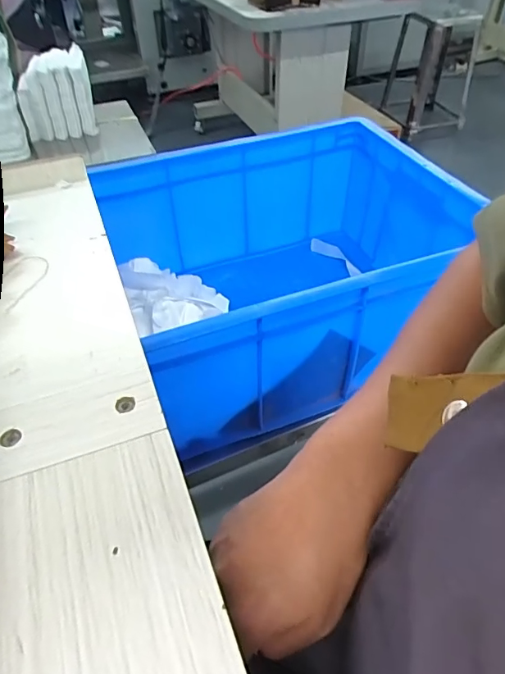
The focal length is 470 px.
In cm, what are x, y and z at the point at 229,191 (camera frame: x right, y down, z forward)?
(-3.6, -22.2, 72.3)

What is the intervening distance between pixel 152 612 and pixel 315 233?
27.41 inches

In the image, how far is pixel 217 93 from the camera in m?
2.55

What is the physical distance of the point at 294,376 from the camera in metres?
0.53

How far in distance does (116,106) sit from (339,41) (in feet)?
2.97

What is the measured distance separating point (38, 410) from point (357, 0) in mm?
1824

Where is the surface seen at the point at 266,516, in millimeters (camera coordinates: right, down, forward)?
(8, 102, 269)

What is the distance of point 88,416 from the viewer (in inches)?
11.59

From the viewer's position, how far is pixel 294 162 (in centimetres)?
72.5

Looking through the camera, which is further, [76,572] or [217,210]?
[217,210]

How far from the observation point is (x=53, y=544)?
23.6 centimetres

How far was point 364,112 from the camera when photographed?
2.48 meters

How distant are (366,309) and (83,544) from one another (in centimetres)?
35.3

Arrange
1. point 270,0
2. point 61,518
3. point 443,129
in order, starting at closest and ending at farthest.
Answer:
point 61,518
point 270,0
point 443,129

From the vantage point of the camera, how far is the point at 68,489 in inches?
10.12

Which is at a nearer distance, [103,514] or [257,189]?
[103,514]

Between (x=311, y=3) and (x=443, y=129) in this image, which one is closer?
(x=311, y=3)

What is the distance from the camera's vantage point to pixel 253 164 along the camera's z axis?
2.307 feet

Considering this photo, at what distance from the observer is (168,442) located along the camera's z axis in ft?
0.91

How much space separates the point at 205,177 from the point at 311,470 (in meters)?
0.53

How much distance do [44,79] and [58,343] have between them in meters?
1.34

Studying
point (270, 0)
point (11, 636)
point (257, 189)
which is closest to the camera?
point (11, 636)

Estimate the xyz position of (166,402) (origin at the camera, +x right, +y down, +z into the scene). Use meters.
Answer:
(-0.084, 0.063, 0.460)
